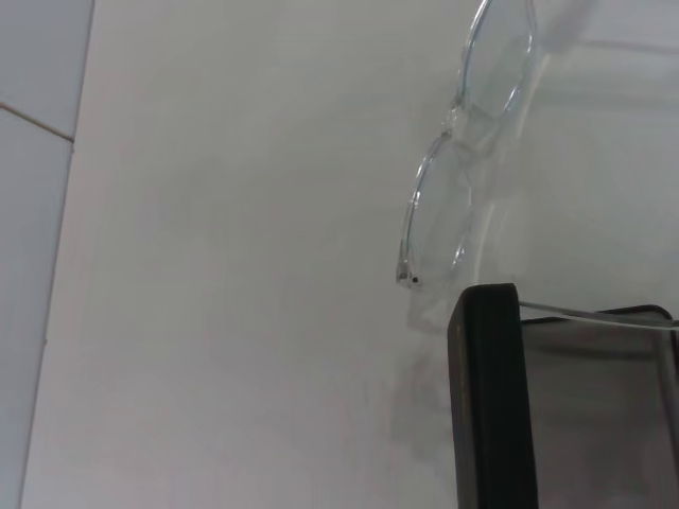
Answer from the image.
Prompt: More than 86 centimeters between the camera and pixel column 131, row 436?
[A] Yes
[B] No
Response: [B]

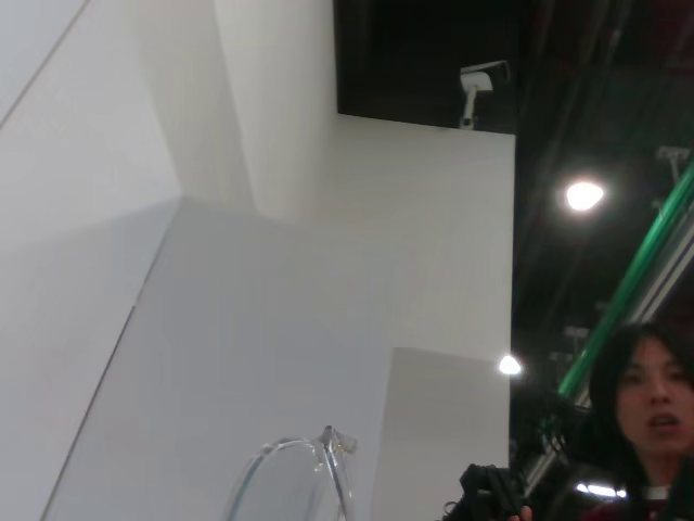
Prompt: More than 200 centimeters between the camera and the person at column 648, row 419?
[A] No
[B] Yes
Response: [A]

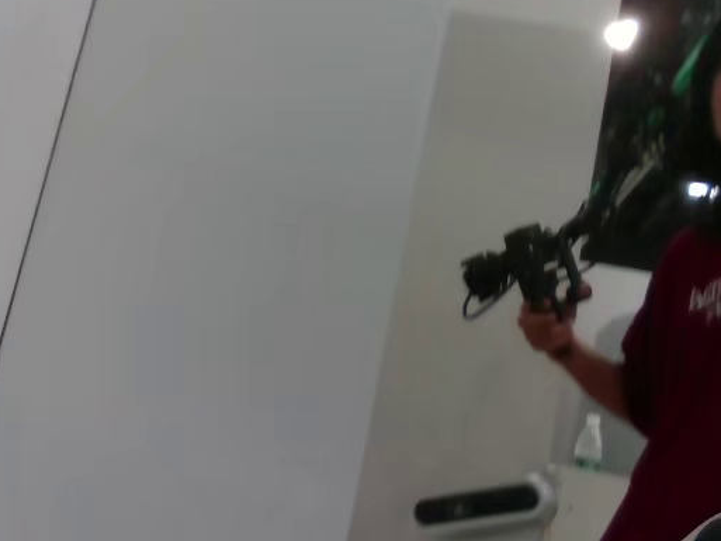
Prompt: More than 500 centimeters between the camera and pixel column 588, row 61?
[A] Yes
[B] No
Response: [B]

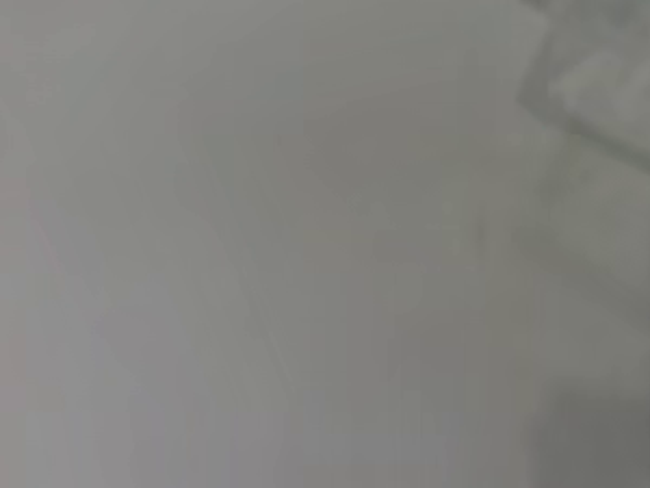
Prompt: More than 18 centimeters between the camera and pixel column 488, row 452?
[A] Yes
[B] No
Response: [A]

